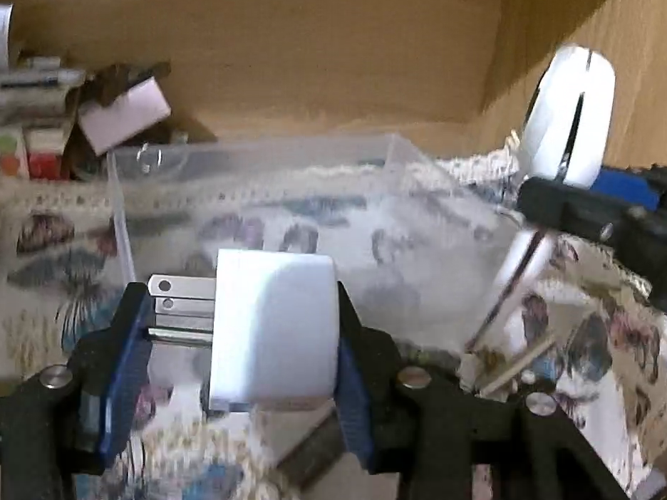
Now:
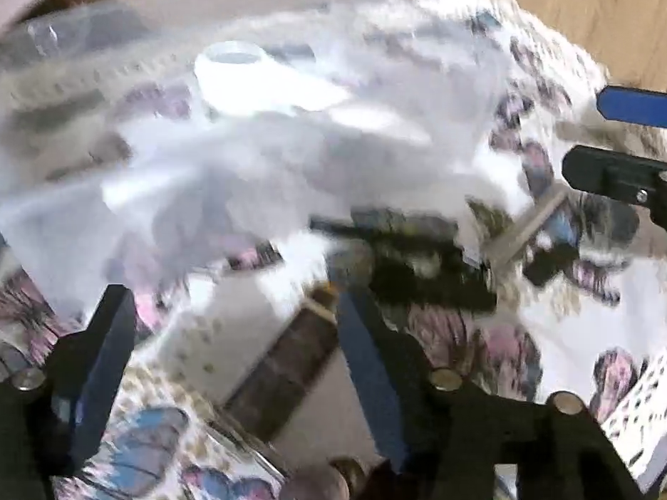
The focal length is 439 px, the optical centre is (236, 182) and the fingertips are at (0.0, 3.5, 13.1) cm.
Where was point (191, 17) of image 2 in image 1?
[271, 161]
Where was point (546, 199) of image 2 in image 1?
[537, 343]
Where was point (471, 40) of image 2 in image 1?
[498, 201]
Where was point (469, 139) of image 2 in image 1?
[482, 292]
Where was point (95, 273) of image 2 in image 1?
[179, 360]
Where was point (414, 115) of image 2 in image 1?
[441, 268]
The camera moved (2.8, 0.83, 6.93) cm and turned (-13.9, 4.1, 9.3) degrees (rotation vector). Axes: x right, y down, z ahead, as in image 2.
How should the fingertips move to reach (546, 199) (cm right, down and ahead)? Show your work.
Same point in image 1: (537, 343)
Lens distortion: too large to triangulate
Depth ≈ 21.3 cm
Right of the camera ≈ 18.4 cm
Down from the camera ≈ 1.0 cm
Offset = (right, down, depth) − fingertips = (18.4, 1.0, 21.3) − (0.0, 3.5, 13.1) = (18.4, -2.5, 8.2) cm
Would the fingertips close on that exact spot? no
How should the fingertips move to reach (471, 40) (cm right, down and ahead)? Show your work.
Same point in image 1: (498, 201)
Lens distortion: too large to triangulate
Depth ≈ 21.3 cm
Right of the camera ≈ 13.3 cm
Down from the camera ≈ -8.0 cm
Offset = (right, down, depth) − fingertips = (13.3, -8.0, 21.3) − (0.0, 3.5, 13.1) = (13.3, -11.5, 8.2) cm
Would the fingertips close on that exact spot? no
